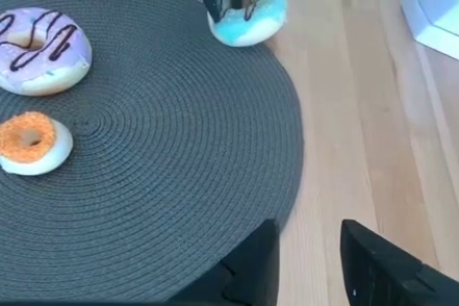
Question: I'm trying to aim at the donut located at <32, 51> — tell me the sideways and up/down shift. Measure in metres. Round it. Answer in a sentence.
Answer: Move 0.21m left and 0.06m up to align with the donut located at <32, 51>.

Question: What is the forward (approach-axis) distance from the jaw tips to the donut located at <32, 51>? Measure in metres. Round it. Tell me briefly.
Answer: Roughly 0.20m ahead of the tips.

